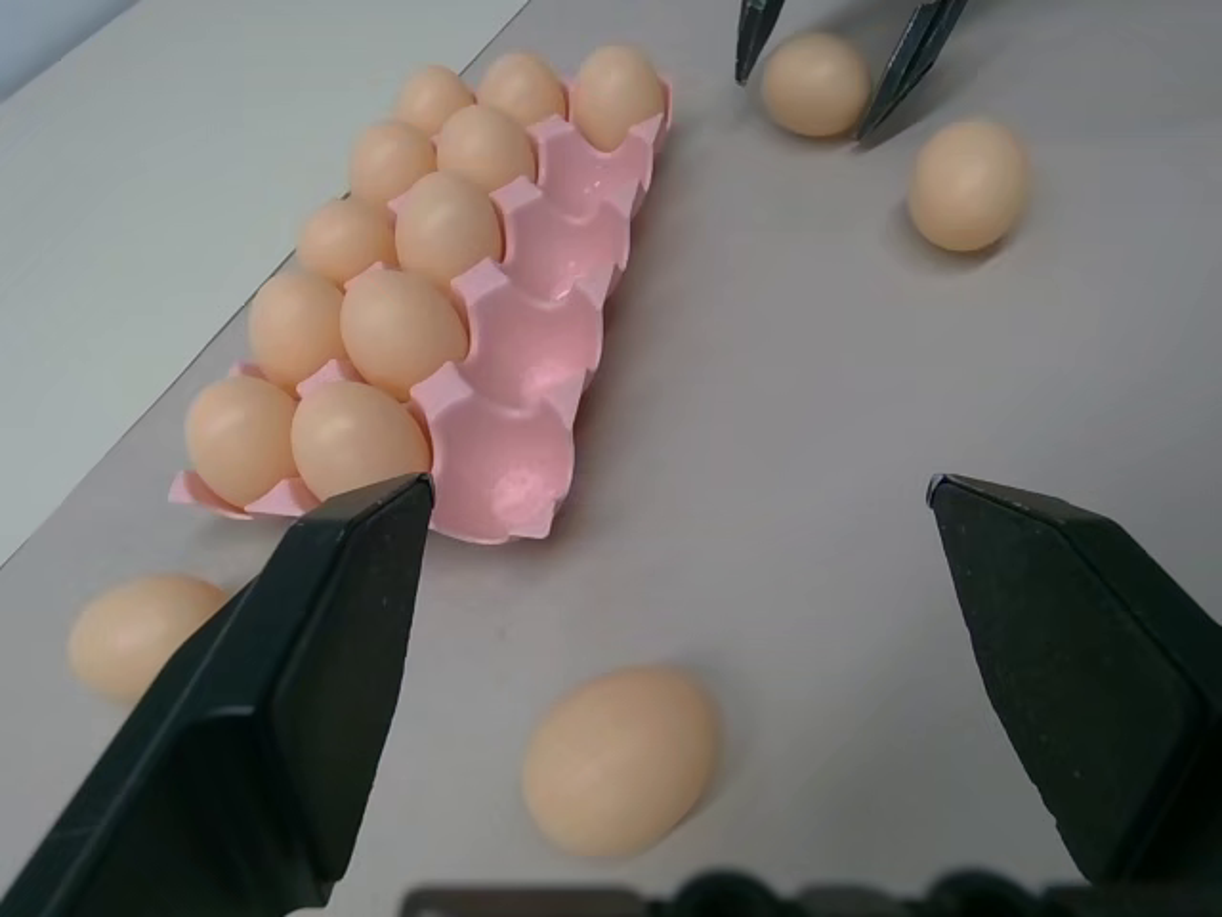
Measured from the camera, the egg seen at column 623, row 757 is 16.1 centimetres away.
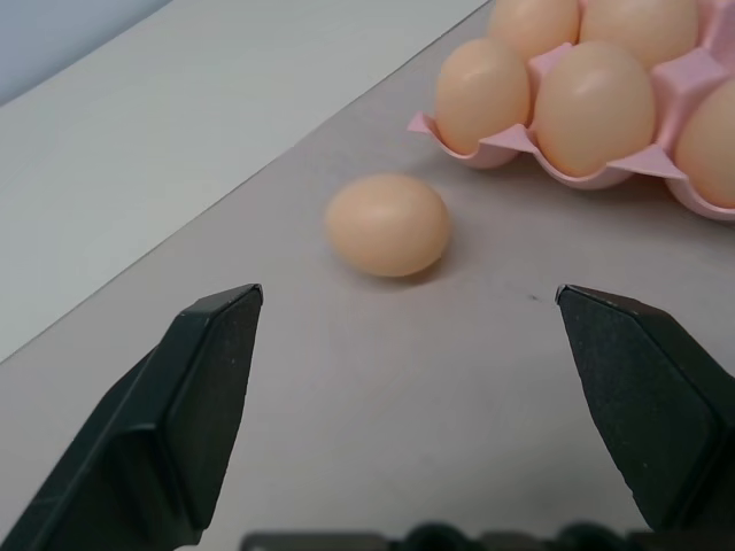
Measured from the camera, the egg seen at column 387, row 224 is 16.0 centimetres away.
